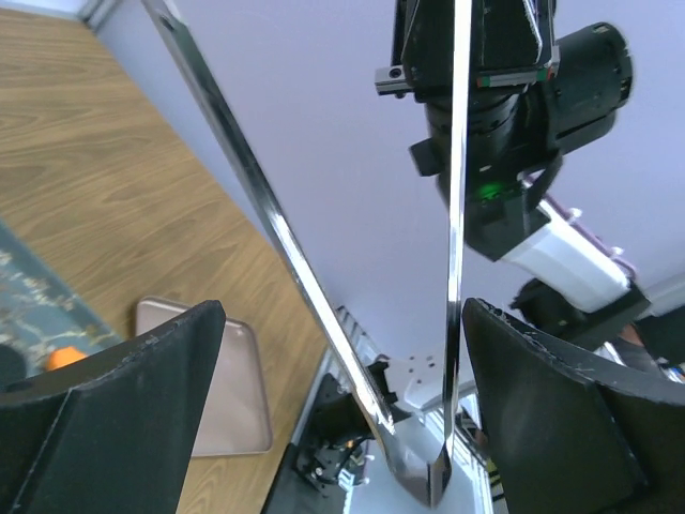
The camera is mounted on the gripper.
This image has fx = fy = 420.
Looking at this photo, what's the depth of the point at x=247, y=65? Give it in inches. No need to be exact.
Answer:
29
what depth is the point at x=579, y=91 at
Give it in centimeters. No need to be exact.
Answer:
25
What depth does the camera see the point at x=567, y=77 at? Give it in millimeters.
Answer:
247
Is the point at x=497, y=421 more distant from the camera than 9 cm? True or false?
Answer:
true
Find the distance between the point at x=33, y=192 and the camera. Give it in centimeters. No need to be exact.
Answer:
46
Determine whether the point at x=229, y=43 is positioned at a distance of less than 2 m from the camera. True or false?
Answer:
true
